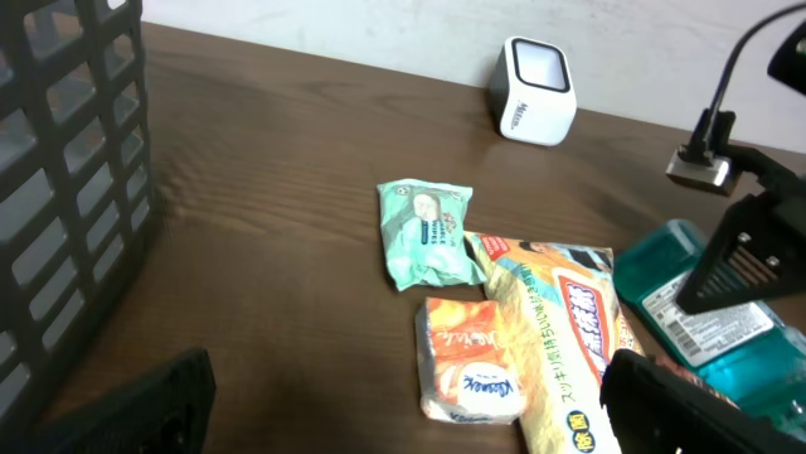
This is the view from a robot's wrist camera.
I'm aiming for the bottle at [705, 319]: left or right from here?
right

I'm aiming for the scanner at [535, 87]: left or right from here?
right

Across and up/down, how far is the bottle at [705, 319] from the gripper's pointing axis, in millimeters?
right 213 mm; down 112 mm

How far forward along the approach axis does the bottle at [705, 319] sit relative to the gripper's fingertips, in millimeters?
about 158 mm

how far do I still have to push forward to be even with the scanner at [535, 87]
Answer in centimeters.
about 41.5 cm

